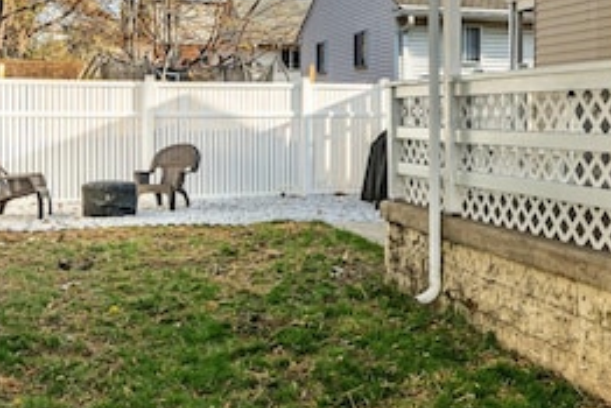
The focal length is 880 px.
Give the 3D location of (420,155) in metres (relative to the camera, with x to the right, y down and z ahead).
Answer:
(0.84, -0.36, 6.35)

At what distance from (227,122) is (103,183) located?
7.44 feet

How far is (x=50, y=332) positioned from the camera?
5676mm

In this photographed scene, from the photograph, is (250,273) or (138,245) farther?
(138,245)

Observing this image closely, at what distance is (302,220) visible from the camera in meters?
10.2

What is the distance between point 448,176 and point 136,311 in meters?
2.30

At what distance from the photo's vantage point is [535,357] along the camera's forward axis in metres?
4.72

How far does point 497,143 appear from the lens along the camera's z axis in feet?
17.1

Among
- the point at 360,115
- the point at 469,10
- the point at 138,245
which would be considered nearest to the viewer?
the point at 138,245

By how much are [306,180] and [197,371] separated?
8135 millimetres

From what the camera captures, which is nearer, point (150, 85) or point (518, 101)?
point (518, 101)

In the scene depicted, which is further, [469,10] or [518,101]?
[469,10]

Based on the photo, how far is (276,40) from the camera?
84.7 feet

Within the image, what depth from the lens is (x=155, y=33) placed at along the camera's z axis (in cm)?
1838

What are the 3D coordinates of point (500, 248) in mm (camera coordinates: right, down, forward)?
(1128, 252, 5058)

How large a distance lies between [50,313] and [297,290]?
1.71 meters

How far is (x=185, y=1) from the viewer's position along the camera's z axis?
60.2 ft

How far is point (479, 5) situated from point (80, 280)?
1466cm

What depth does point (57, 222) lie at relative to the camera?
10484 mm

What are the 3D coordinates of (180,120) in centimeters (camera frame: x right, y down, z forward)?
(-170, -117, 1228)

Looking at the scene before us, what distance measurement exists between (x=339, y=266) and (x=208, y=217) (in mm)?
3603

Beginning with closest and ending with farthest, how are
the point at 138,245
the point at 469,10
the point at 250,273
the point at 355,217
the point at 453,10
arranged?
1. the point at 453,10
2. the point at 250,273
3. the point at 138,245
4. the point at 355,217
5. the point at 469,10

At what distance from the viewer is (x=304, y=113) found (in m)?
12.7
